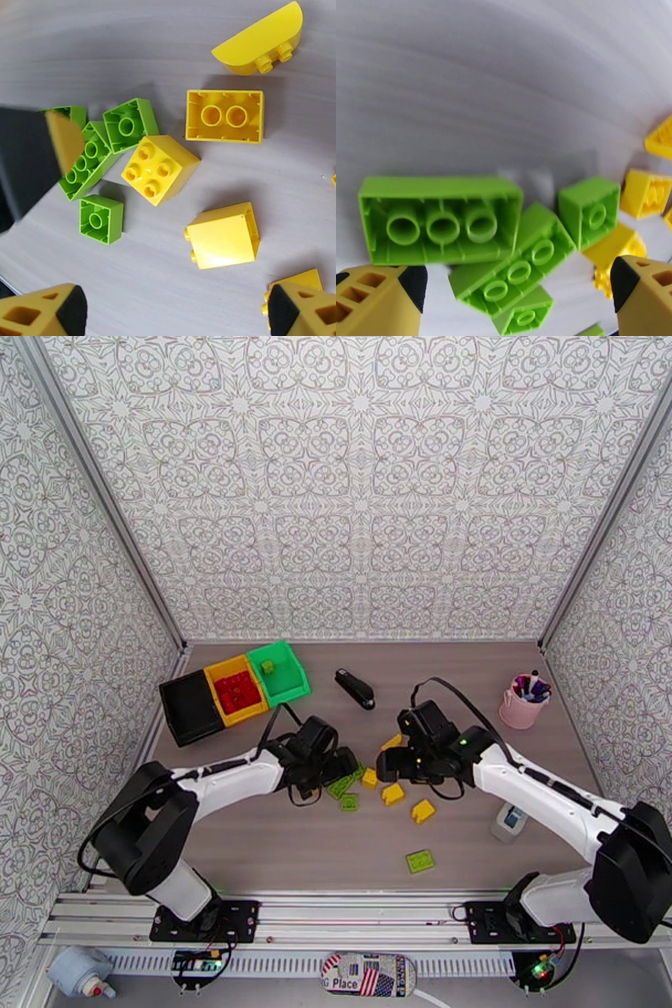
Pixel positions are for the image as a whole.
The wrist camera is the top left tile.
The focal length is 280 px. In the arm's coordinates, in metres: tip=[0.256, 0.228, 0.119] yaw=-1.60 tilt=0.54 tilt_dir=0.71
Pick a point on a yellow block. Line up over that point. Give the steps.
Yellow block: at (224, 235)
Spot straight below the gripper: (235, 234)
Error right in the picture ≈ -0.007 m
Error up in the picture ≈ -0.001 m
Picture right, in the arm's axes = (cos(yaw), sin(yaw)) = (cos(-1.60), sin(-1.60)) = (-0.029, -1.000)
Picture up, in the arm's axes = (-sin(yaw), cos(yaw)) = (1.000, -0.029)
Move = error right · picture right + error up · picture up = -0.007 · (-0.029, -1.000) + (-0.001) · (1.000, -0.029) = (-0.001, 0.007) m
Target = tip + move = (0.256, 0.228) + (-0.001, 0.007) = (0.255, 0.235) m
Length of the move = √((-0.001)² + 0.007²) = 0.007 m
Lined up before moving (within 0.02 m)? 0.007 < 0.02, so yes
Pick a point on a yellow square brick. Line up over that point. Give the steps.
Yellow square brick: at (158, 168)
Spot straight below the gripper: (235, 234)
Error right in the picture ≈ -0.045 m
Error up in the picture ≈ 0.040 m
Picture right, in the arm's axes = (cos(yaw), sin(yaw)) = (cos(-1.60), sin(-1.60)) = (-0.029, -1.000)
Picture up, in the arm's axes = (-sin(yaw), cos(yaw)) = (1.000, -0.029)
Move = error right · picture right + error up · picture up = -0.045 · (-0.029, -1.000) + 0.040 · (1.000, -0.029) = (0.041, 0.044) m
Target = tip + move = (0.256, 0.228) + (0.041, 0.044) = (0.297, 0.272) m
Length of the move = √(0.041² + 0.044²) = 0.060 m
Lined up before moving (within 0.02 m)? 0.060 ≥ 0.02, so no
